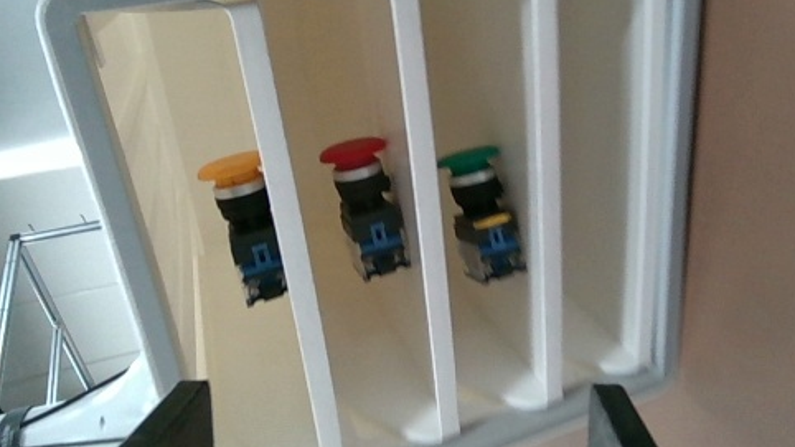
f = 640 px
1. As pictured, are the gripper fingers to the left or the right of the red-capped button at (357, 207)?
right
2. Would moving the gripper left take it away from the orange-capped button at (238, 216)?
Nope
